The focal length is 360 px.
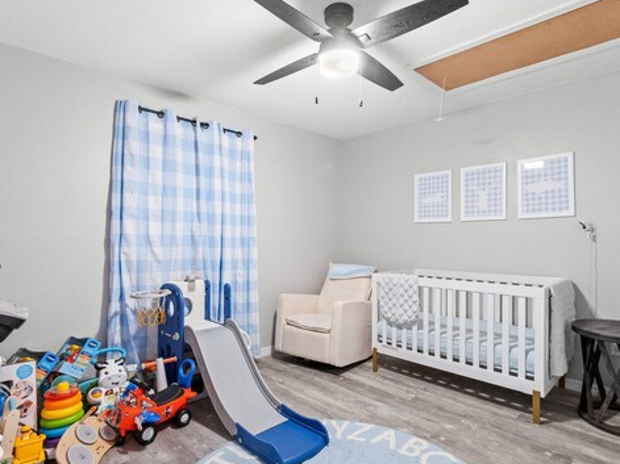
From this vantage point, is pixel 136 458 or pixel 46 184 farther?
pixel 46 184

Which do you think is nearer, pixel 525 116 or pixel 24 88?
pixel 24 88

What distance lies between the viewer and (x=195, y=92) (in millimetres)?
3200

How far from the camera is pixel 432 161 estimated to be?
366cm

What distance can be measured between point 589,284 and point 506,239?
0.69m

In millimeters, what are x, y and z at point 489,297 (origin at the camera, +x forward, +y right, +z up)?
(2497, 1268, -468)

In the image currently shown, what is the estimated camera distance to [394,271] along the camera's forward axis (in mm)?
3889

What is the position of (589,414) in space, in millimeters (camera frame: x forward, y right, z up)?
(2216, 1804, -1182)

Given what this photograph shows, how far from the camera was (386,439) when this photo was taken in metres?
2.07

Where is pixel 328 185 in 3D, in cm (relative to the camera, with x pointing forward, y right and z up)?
(442, 23, 55)

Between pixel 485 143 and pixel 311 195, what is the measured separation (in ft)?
6.11

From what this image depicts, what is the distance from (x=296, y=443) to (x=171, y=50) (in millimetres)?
2572

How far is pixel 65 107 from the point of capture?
2.68 metres

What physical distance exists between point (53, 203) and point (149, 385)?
4.79ft

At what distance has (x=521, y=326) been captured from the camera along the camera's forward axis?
2.35 m

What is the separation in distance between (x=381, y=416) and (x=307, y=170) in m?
2.70

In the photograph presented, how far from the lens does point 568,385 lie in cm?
275

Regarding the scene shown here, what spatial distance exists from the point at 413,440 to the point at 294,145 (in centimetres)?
306

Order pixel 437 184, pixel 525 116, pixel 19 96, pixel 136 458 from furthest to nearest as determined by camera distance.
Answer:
pixel 437 184 → pixel 525 116 → pixel 19 96 → pixel 136 458

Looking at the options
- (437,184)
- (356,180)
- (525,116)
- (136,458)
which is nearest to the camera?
(136,458)

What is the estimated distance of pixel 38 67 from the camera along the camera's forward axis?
259cm

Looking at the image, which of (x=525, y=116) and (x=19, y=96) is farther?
(x=525, y=116)

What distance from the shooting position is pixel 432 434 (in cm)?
211
